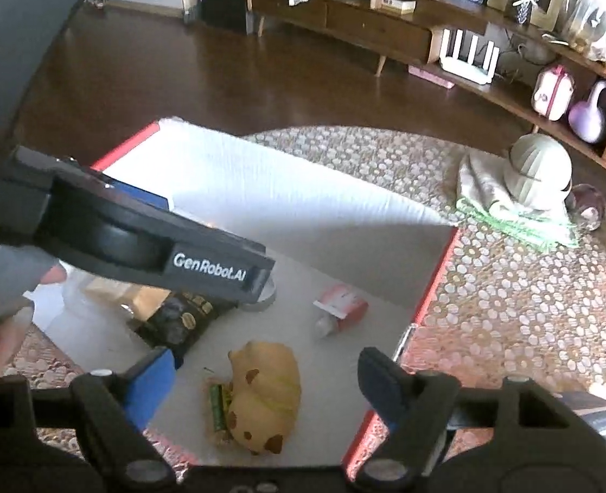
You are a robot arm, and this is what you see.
**Which has the larger depth value, the point at (573, 168) or the point at (332, 50)? Reply in plain English.**
Probably the point at (332, 50).

**How much distance separates the camera from the point at (362, 130)? Reply in plain English.**
It's 0.55 m away.

**Does the point at (525, 16) lie farther from the camera than the point at (150, 134)? Return a boolean.**
true

**Distance from the point at (525, 16) to the point at (332, 50)? Reply in plain English.**
I'd say 1.13 m.

**What's the z-distance of the point at (432, 121) from the camera? Reply in plain English.**
Somewhere near 1.60 m.

